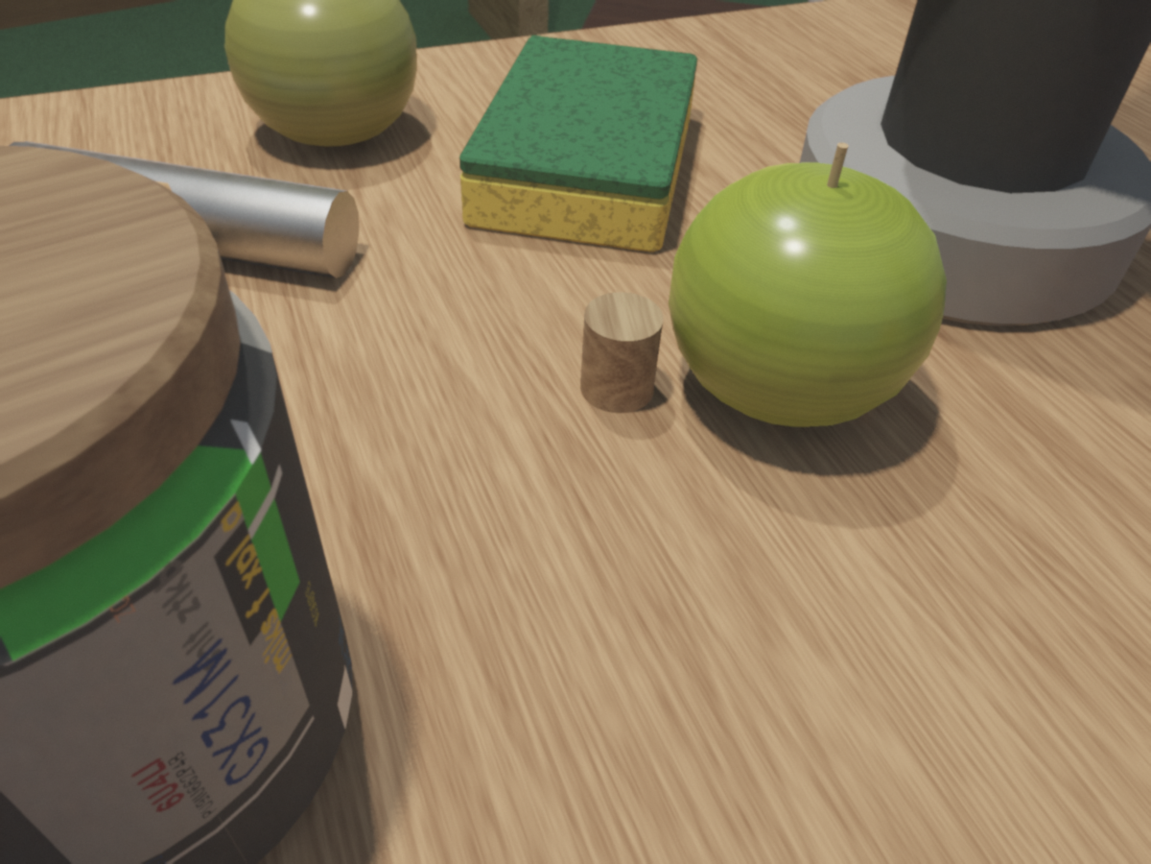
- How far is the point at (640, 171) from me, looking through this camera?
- 28.5 centimeters
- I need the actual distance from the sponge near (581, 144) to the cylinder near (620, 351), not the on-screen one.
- 10.2 centimeters
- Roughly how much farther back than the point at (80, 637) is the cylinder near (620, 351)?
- 13.1 centimeters
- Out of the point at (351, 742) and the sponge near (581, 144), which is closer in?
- The point at (351, 742)
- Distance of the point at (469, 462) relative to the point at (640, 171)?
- 11.8 centimeters
